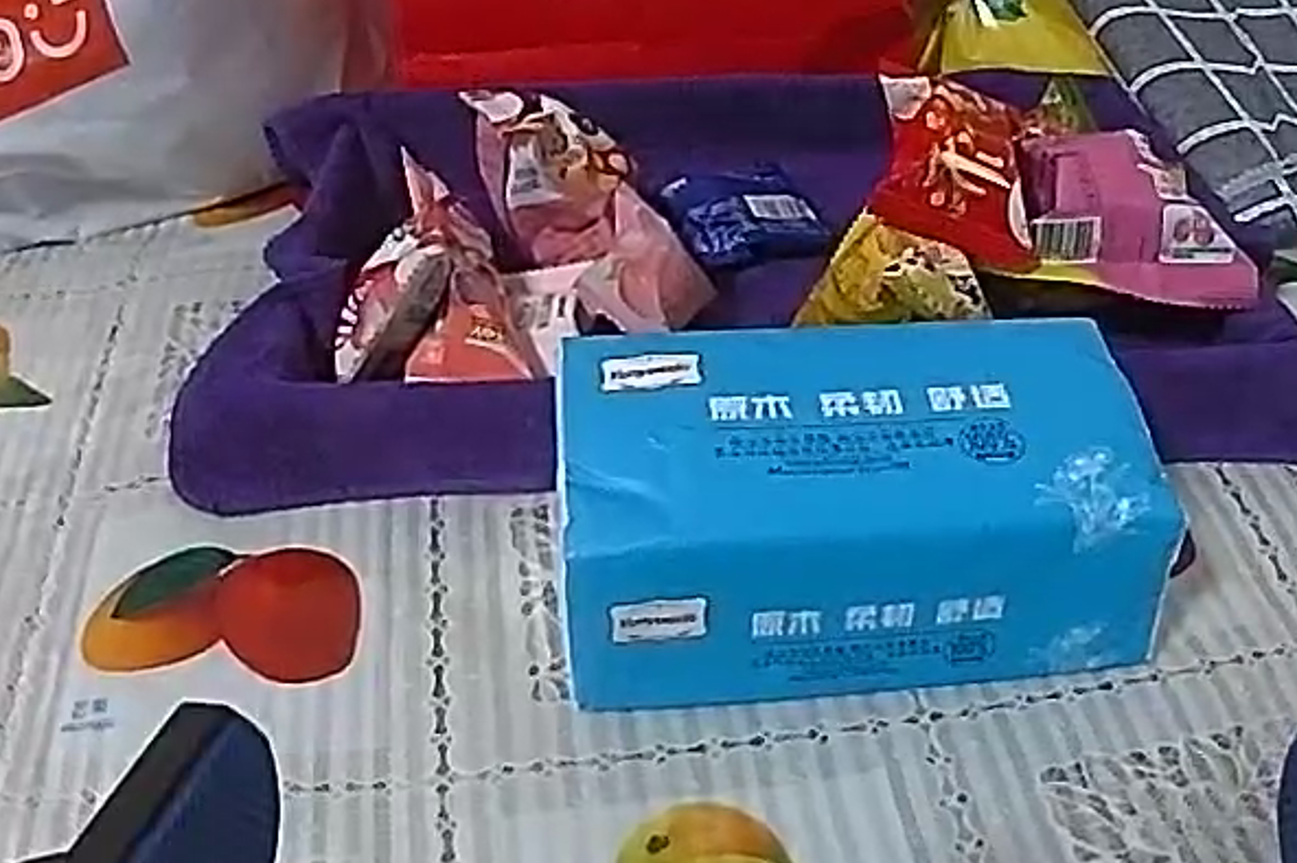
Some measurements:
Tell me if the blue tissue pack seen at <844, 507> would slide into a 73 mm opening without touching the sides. No
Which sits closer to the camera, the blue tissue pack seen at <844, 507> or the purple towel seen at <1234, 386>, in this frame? The blue tissue pack
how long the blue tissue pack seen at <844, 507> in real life About 150 mm
